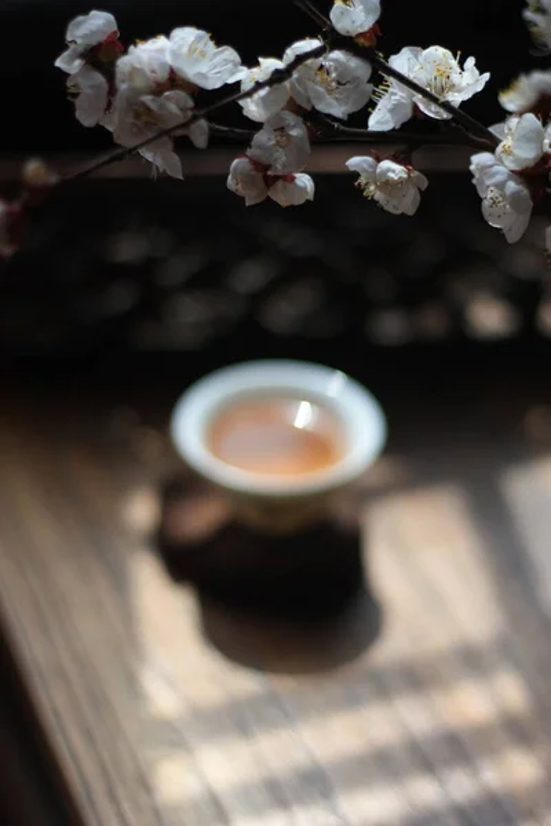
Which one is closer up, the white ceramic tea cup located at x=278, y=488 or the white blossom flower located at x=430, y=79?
The white blossom flower.
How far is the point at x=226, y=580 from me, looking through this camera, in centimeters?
59.2 centimeters.
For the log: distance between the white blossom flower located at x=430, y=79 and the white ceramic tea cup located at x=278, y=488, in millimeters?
227 millimeters.
